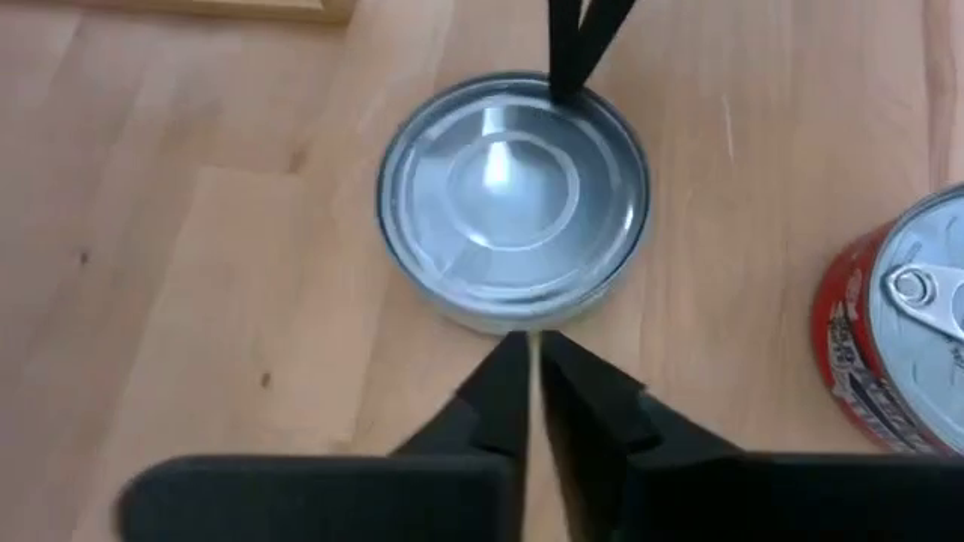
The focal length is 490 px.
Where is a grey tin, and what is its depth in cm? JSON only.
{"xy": [514, 178], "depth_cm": 15.4}
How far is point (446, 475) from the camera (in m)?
0.04
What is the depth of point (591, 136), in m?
0.15
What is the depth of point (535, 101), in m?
0.16
